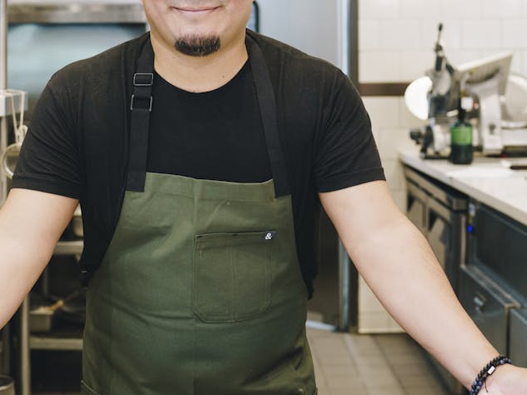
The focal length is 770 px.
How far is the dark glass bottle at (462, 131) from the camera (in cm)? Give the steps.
Opposite edges: (462, 99), (458, 164)
Actual size ≈ 28.6 cm
Size in the image = √((462 - 458)² + (164 - 99)²) = 65 px
Depth = focal length × actual size / size in the image = 770 × 28.6 / 65 = 338.8 cm
